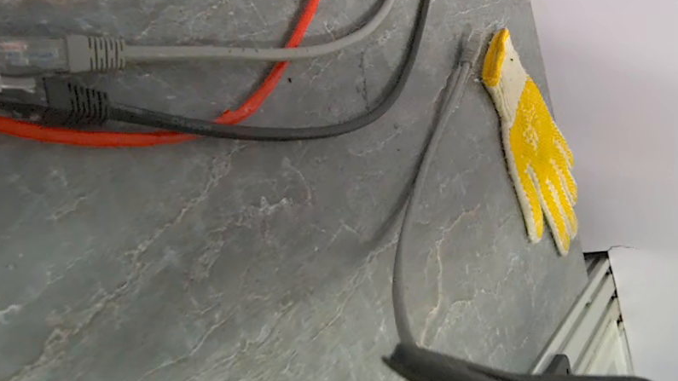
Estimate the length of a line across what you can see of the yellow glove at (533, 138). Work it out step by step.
Actual span ≈ 22.9 cm
Opposite edges: (501, 30), (567, 251)
Span in the image = sqrt((567 - 501)^2 + (251 - 30)^2) = 231 px
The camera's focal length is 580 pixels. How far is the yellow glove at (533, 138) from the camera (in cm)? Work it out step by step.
Depth = focal length * actual span / span in the image = 580 * 22.9 / 231 = 57.5 cm
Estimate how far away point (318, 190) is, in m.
0.32
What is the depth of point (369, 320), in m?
0.33
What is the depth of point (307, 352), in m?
0.29
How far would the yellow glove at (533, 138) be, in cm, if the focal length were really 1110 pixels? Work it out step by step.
Depth = focal length * actual span / span in the image = 1110 * 22.9 / 231 = 110.0 cm
